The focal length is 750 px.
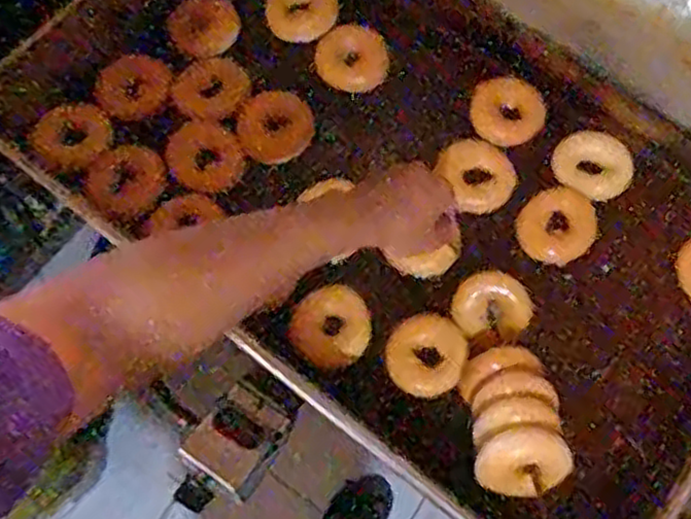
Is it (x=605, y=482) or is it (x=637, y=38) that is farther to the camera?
(x=637, y=38)

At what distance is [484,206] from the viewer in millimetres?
862

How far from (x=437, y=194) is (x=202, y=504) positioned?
0.46 m

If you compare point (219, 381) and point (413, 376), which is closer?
point (413, 376)

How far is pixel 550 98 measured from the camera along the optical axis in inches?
34.31

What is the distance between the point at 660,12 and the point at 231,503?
75.2 cm

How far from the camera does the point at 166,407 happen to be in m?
0.92

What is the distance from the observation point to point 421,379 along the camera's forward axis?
80.5 centimetres

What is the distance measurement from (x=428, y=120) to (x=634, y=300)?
1.087 ft

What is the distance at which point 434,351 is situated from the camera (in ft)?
2.66

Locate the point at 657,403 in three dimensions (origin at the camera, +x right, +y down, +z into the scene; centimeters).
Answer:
(33.1, 15.4, 76.5)

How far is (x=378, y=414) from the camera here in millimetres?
788

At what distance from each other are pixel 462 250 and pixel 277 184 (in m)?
0.25

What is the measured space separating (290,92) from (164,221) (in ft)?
0.73

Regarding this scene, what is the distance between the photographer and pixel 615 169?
84.0cm

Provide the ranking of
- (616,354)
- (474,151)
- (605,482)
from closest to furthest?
(605,482) → (616,354) → (474,151)

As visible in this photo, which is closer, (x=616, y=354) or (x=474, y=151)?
(x=616, y=354)

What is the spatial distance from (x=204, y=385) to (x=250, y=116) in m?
0.33

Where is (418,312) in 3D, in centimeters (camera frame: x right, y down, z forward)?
(8.2, 5.9, 83.3)

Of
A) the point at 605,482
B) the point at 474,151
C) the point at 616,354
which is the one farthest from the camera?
the point at 474,151

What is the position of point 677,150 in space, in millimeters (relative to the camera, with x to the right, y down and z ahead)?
(373, -122, 795)

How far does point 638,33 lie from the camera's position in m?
0.80

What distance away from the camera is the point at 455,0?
88.9 centimetres
